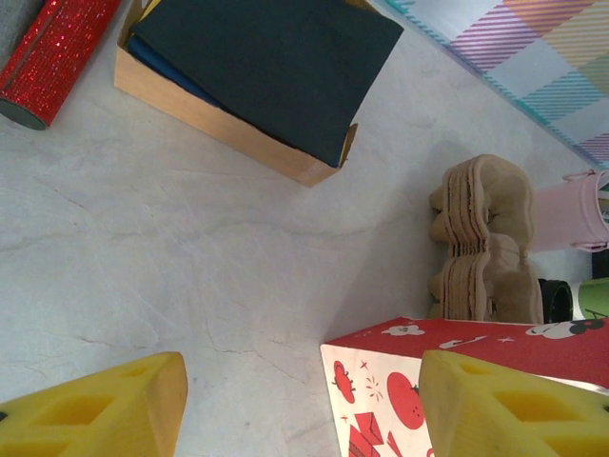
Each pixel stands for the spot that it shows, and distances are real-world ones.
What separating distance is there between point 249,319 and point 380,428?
14.0 cm

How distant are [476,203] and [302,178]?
18.0 centimetres

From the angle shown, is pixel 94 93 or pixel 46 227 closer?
pixel 46 227

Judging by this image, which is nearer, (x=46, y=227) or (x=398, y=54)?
(x=46, y=227)

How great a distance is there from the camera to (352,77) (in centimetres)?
38.4

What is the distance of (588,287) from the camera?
56.3 cm

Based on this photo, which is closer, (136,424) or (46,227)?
(136,424)

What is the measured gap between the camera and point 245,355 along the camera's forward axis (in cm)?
32.8

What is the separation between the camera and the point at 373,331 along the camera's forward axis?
36.0cm

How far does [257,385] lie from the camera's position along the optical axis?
328 mm

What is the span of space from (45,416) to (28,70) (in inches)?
11.06

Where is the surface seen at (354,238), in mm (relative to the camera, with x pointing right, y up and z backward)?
(60, -9, -408)

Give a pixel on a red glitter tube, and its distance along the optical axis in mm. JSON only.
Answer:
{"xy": [53, 51], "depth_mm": 269}

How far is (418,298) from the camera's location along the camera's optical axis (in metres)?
0.433

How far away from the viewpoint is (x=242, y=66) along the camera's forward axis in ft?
1.100

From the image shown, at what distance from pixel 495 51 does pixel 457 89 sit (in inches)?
3.94

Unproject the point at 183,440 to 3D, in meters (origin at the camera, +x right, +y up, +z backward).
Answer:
(-0.091, -0.166, -0.292)

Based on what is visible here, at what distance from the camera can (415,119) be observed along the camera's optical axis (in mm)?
492
